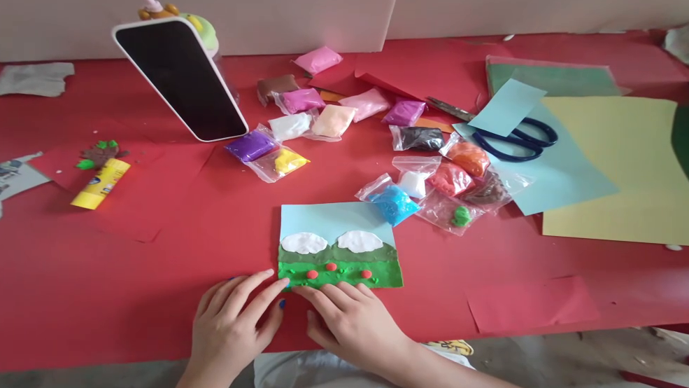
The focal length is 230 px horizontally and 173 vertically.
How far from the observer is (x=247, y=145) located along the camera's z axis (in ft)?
1.083

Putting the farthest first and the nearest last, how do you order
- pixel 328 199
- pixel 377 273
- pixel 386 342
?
pixel 328 199, pixel 377 273, pixel 386 342

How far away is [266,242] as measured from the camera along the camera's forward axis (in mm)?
286

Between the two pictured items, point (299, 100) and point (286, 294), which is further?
point (299, 100)

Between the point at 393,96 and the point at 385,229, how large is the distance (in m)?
0.284

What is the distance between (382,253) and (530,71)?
1.531 ft

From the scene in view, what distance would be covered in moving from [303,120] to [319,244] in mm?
246

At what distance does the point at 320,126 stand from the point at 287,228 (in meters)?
0.211

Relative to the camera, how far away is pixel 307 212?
11.92 inches

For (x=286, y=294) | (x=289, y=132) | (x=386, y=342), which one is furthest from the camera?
(x=289, y=132)

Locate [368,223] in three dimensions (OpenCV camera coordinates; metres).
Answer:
(0.032, 0.053, 0.303)

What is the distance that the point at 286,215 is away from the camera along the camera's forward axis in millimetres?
300

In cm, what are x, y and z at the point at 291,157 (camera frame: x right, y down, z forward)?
(-7.6, -6.8, 33.0)

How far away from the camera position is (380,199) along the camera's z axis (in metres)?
0.295

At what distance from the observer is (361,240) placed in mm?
292

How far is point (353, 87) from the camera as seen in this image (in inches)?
16.25

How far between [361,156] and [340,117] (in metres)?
0.083

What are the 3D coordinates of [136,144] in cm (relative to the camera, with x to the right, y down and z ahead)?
(-32.5, -10.2, 34.4)

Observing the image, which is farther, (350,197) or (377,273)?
(350,197)

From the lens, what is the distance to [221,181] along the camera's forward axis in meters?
0.326

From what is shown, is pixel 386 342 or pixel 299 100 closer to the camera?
pixel 386 342

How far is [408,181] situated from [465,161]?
95mm

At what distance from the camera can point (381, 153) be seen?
0.358 m
